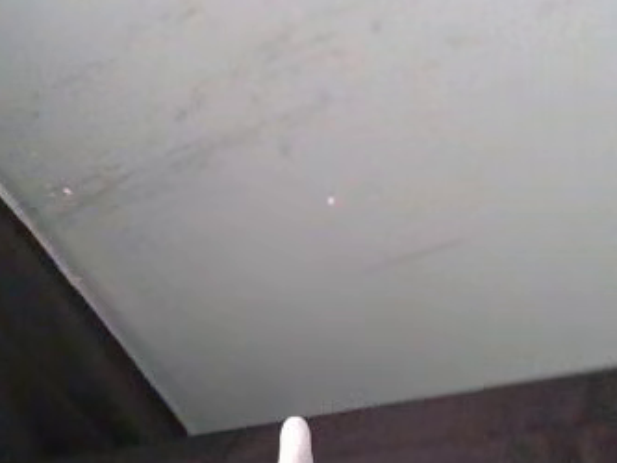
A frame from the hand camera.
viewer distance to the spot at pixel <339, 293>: 86cm
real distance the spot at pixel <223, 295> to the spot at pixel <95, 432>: 30cm
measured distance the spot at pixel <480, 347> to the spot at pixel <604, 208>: 22cm
